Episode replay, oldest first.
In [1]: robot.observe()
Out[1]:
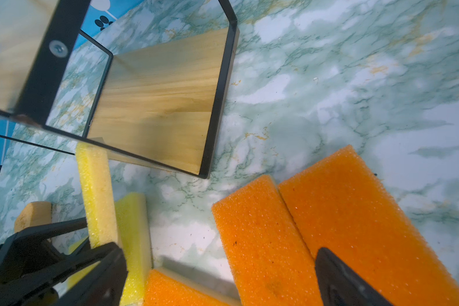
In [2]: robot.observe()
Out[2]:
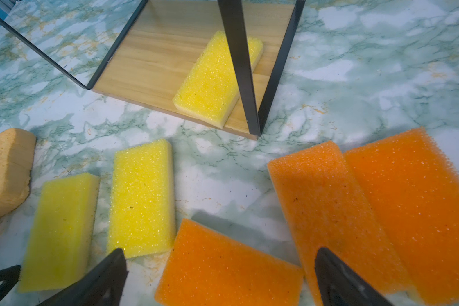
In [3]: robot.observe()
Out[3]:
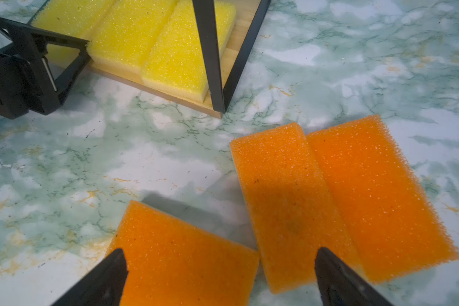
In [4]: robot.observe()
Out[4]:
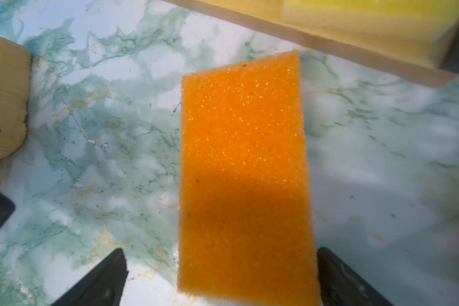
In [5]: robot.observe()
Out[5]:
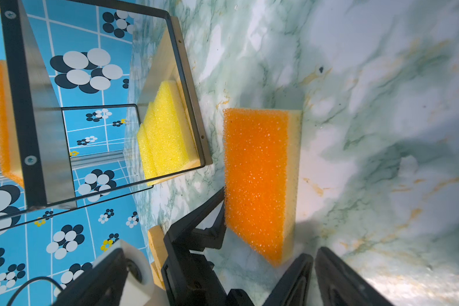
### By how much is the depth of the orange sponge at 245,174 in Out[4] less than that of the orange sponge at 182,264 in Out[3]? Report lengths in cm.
5.3 cm.

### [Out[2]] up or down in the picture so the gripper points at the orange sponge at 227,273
Down.

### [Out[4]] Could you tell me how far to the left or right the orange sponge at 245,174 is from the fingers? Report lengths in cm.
1.4 cm right.

